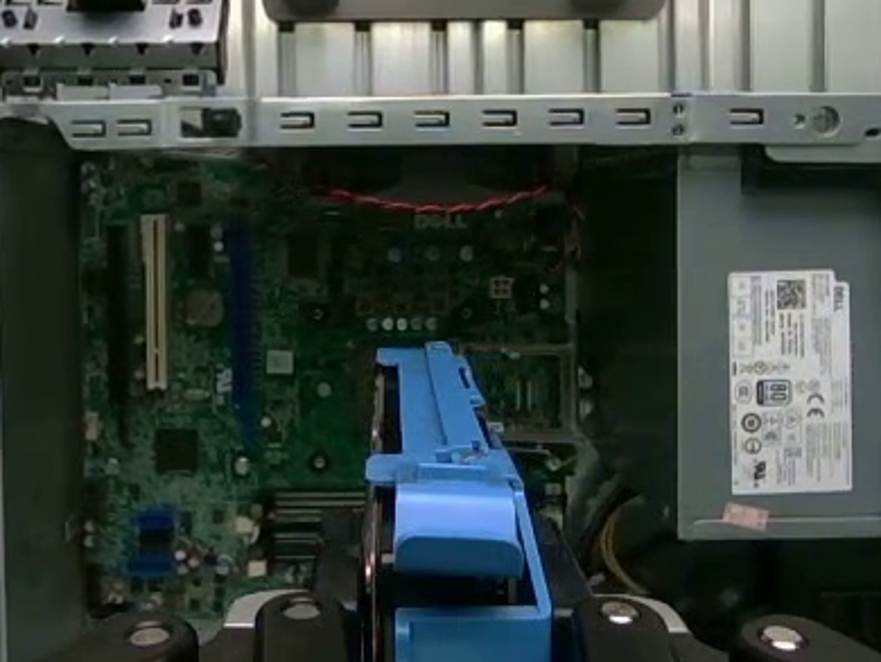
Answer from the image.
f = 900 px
1. The white sticker near [789, 315] is the target. Which way does the motherboard near [247, 288] have to move in the image to reach it, right or left?
right
2. At a 100 millimetres opening, is the white sticker near [789, 315] narrow enough for the gripper fingers?
yes
